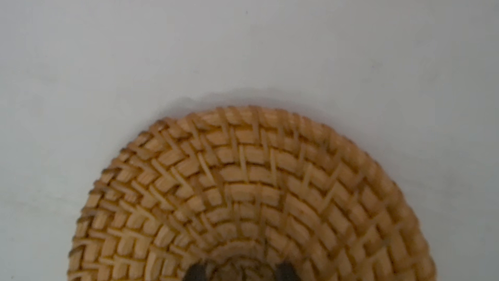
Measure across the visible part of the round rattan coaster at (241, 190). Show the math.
Real size ~ 10.1 cm
Edges: (70, 261), (432, 262)
Apparent size = sqrt((432 - 70)**2 + (262 - 261)**2) = 362 px
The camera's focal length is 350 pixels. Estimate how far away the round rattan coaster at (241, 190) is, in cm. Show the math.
Depth = focal length * real size / apparent size = 350 * 10.1 / 362 = 9.8 cm
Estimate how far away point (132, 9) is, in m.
0.11
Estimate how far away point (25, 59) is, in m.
0.11
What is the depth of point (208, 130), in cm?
9.9
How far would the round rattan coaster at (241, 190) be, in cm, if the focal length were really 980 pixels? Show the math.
Depth = focal length * real size / apparent size = 980 * 10.1 / 362 = 27.3 cm
